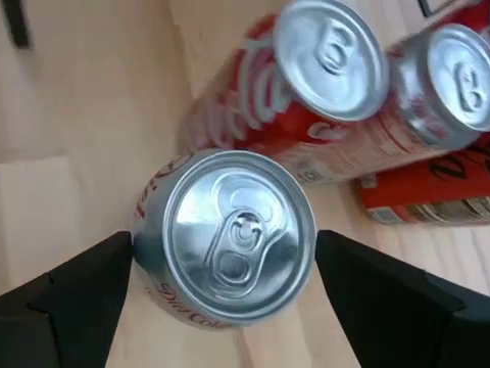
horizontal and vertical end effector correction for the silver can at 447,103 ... 106 millimetres to the right; 38 millimetres up
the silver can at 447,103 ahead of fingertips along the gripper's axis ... 60 millimetres
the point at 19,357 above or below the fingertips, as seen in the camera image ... below
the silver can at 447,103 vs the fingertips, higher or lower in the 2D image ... higher
